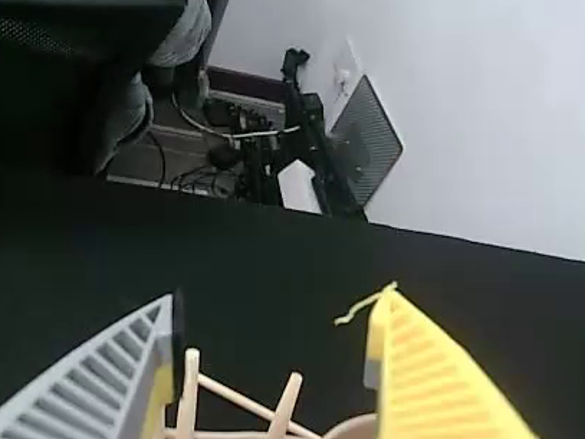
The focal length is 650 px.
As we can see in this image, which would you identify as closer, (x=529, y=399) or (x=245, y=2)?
(x=529, y=399)

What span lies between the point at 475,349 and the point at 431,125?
28.52 inches

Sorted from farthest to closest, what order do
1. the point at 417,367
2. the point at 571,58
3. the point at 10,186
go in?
the point at 571,58, the point at 10,186, the point at 417,367

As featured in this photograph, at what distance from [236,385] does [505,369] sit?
0.736 feet

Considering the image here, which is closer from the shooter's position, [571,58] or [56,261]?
[56,261]

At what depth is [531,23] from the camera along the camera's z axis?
98.7 centimetres

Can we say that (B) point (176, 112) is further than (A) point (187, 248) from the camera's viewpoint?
Yes

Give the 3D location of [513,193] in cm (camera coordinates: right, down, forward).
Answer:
(32.5, -3.9, 101.3)

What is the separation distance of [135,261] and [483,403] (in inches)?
15.67

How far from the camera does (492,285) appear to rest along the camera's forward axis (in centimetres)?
60.2

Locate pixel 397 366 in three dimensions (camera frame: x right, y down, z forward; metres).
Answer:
(0.016, 0.023, 0.107)

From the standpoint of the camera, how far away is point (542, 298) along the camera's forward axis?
0.617 meters

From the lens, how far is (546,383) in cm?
54.1

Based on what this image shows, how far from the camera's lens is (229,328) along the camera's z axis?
1.510 ft

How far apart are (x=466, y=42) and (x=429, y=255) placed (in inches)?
25.01

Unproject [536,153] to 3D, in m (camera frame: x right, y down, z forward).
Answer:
(0.343, -0.095, 0.970)

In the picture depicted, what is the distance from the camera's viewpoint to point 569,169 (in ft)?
3.006

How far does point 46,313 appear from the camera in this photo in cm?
41.3

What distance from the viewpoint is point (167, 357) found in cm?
11.3

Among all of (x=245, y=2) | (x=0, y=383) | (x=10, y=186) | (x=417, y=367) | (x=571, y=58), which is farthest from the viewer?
(x=245, y=2)

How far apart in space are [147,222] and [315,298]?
0.470 feet

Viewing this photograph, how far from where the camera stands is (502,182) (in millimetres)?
1037

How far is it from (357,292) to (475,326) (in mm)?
103
